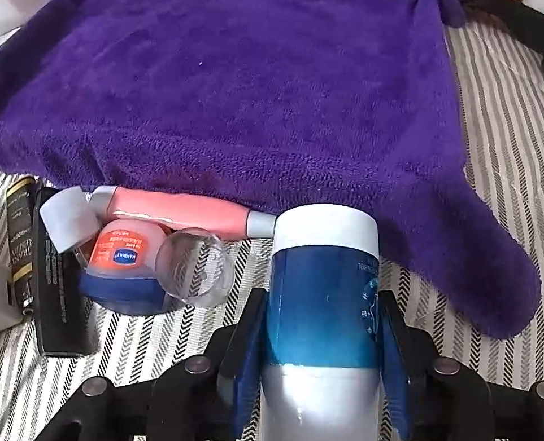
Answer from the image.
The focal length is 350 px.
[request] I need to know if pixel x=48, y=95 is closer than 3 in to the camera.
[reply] No.
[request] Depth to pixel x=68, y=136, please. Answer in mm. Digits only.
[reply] 130
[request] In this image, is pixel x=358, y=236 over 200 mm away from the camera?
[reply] No.
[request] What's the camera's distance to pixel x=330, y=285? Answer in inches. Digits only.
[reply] 3.8
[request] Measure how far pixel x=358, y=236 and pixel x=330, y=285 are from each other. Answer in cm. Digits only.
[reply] 1.8
